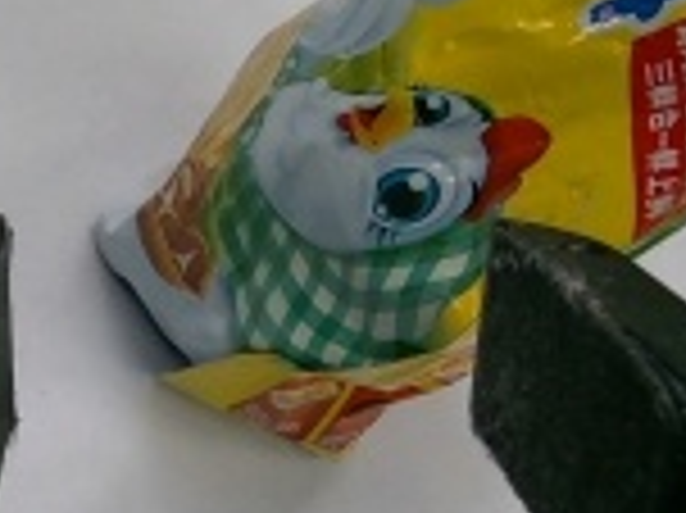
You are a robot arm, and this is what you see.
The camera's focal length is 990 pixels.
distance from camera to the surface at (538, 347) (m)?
0.097 m
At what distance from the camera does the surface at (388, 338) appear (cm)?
14.7 cm
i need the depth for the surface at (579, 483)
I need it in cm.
9.0 cm
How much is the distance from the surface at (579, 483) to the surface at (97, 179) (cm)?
15.3 cm
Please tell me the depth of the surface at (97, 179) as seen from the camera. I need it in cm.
21.8 cm
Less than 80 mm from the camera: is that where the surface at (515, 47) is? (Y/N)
N
